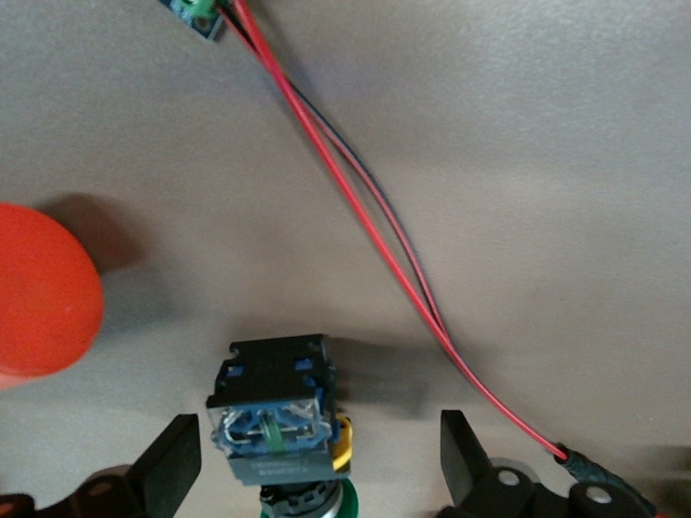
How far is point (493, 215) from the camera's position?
120mm

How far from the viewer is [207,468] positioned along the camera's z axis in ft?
0.595

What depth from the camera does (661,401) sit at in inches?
6.26

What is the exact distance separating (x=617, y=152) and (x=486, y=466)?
92 mm

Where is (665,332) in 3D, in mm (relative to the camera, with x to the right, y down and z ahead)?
(108, 24, 142)

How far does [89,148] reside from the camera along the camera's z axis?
11.1 centimetres

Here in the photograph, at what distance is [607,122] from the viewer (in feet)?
0.351

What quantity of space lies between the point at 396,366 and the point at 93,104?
121mm

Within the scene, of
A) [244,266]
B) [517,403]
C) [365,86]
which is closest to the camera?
[365,86]

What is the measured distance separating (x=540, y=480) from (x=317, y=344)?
0.125m

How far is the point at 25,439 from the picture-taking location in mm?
172

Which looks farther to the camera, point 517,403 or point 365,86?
point 517,403

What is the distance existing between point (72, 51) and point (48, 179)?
0.120ft

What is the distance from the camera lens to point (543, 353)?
0.147m

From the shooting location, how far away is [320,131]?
4.27 inches

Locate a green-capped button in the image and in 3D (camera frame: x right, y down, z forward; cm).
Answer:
[272, 414], at (-2.3, 4.5, 12.4)

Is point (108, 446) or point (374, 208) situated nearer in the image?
point (374, 208)

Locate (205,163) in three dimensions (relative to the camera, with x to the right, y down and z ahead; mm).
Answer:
(-39, -27, 113)
